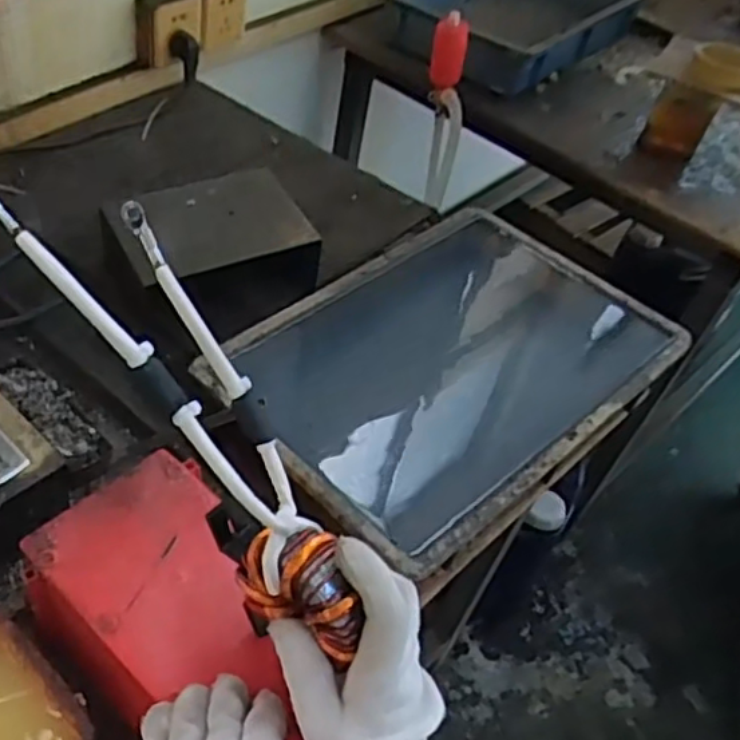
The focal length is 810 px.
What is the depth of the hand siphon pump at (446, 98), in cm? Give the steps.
Edges: (452, 10), (437, 210)
Real span: about 31.4 cm
Span in pixels = sqrt((452 - 437)^2 + (210 - 10)^2) = 201 px
Depth = focal length * real span / span in pixels = 810 * 31.4 / 201 = 126.5 cm
